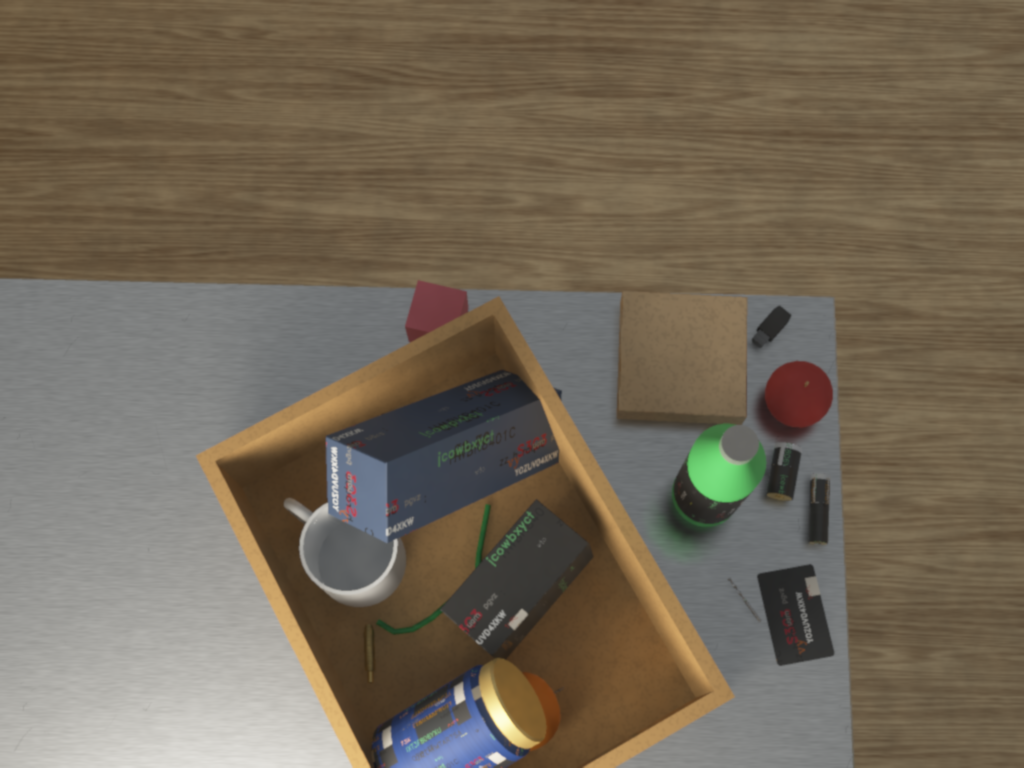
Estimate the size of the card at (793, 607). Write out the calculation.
Physical size ≈ 8.4 cm
Opposite edges: (785, 569), (806, 660)
Size in the image = √((806 − 785)² + (660 − 569)²) = 93 px
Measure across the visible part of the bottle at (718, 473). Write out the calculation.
Physical size ≈ 6.0 cm
Opposite edges: (690, 451), (746, 496)
Size in the image = √((746 − 690)² + (496 − 451)²) = 72 px
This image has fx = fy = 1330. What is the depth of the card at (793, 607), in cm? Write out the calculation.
Depth = focal length × physical size ÷ size in the image = 1330 × 8.4 ÷ 93 = 120.1 cm
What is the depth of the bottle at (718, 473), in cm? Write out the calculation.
Depth = focal length × physical size ÷ size in the image = 1330 × 6.0 ÷ 72 = 110.8 cm
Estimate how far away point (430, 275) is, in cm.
215.6
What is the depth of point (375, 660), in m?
1.21
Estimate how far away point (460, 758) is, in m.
1.06
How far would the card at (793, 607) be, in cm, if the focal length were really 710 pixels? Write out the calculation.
Depth = focal length × physical size ÷ size in the image = 710 × 8.4 ÷ 93 = 64.1 cm
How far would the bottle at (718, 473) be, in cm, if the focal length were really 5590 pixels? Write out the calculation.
Depth = focal length × physical size ÷ size in the image = 5590 × 6.0 ÷ 72 = 465.8 cm
